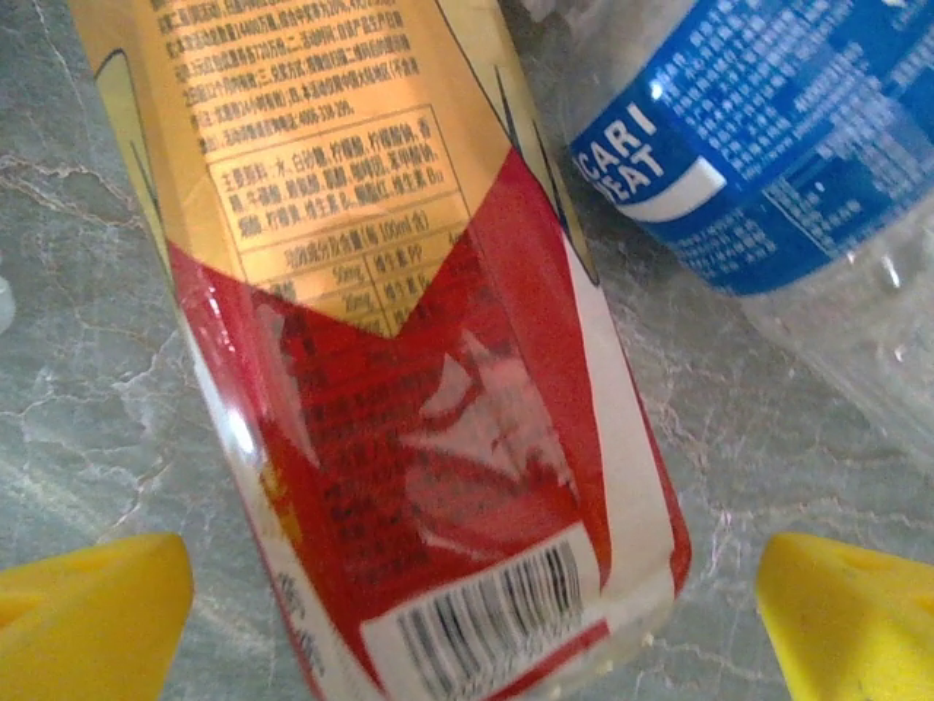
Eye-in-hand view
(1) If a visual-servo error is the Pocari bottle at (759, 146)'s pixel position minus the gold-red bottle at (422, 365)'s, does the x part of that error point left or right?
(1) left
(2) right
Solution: 2
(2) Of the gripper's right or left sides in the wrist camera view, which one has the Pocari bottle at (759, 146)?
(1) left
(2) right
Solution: 2
